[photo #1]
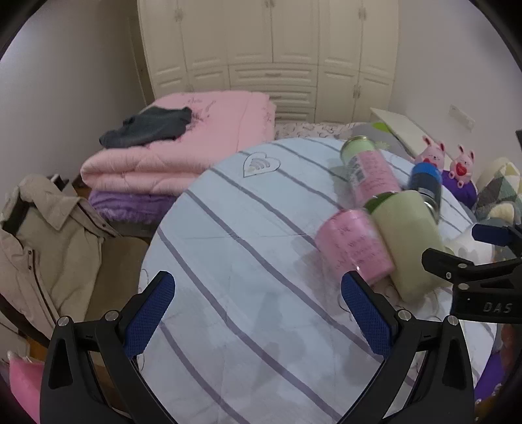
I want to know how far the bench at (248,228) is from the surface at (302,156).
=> ~17.6 cm
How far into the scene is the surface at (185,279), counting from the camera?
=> The camera is 19.7 cm from the surface at (185,279).
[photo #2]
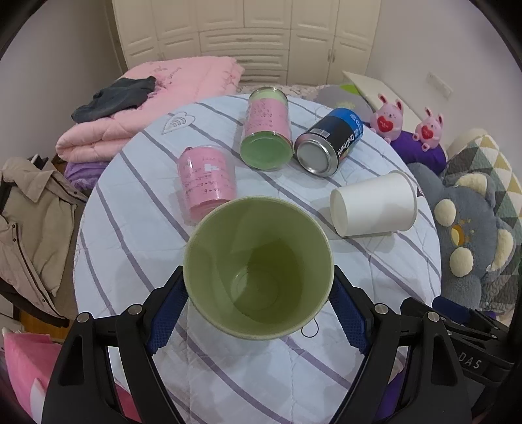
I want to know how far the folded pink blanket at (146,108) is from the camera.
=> Around 67.2 cm.
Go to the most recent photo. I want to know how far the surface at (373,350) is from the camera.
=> Roughly 5.0 cm.
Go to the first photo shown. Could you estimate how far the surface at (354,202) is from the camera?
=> Around 25.8 cm.
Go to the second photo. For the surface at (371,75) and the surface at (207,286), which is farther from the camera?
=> Farther: the surface at (371,75)
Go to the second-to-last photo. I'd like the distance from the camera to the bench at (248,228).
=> The depth is 23.9 cm.
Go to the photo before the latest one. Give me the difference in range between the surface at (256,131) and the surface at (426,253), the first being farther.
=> About 72.7 cm.
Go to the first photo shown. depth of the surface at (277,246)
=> 22.0 cm from the camera.
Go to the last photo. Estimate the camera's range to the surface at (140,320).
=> Somewhere near 6.6 cm.
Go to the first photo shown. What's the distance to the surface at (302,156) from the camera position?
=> Somewhere near 33.5 cm.
